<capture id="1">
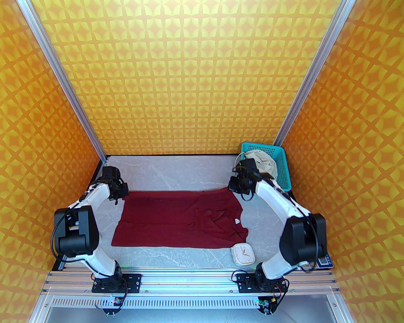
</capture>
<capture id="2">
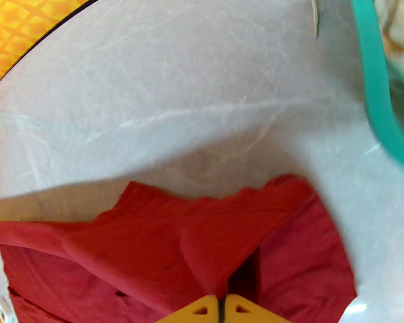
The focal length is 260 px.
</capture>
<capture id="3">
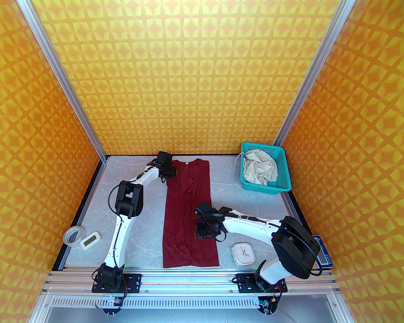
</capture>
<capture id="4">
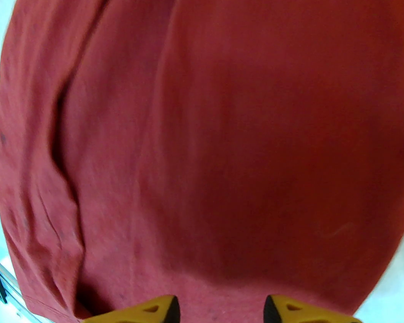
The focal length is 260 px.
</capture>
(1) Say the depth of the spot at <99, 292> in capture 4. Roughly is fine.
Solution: It's about 140 millimetres away.
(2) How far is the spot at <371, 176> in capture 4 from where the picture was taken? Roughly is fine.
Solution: The camera is 85 millimetres from the spot at <371, 176> in capture 4.
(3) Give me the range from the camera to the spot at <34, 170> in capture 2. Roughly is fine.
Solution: Estimated at 328 millimetres.
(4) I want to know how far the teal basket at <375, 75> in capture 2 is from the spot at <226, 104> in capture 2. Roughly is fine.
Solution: Approximately 146 millimetres.
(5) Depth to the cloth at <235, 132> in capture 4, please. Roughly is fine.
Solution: It's 98 millimetres away.
